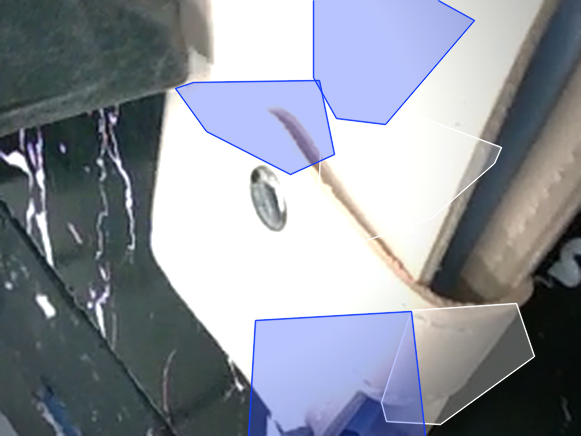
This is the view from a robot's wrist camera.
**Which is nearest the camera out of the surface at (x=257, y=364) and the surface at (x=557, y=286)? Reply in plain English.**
The closer one is the surface at (x=557, y=286).

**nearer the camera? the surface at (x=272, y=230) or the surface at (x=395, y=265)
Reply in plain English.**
The surface at (x=395, y=265) is closer to the camera.

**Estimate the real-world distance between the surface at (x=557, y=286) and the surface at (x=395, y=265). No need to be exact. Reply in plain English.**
I get 3 cm.

